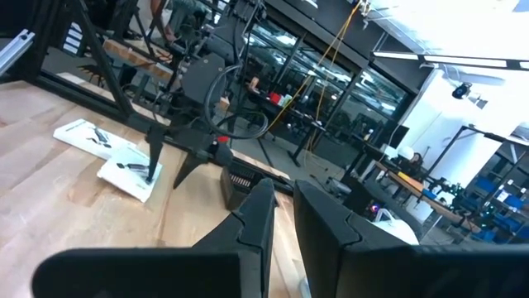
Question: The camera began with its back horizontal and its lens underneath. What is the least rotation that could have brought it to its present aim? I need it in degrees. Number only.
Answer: 75

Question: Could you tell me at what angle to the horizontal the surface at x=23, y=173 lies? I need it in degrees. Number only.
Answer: 0

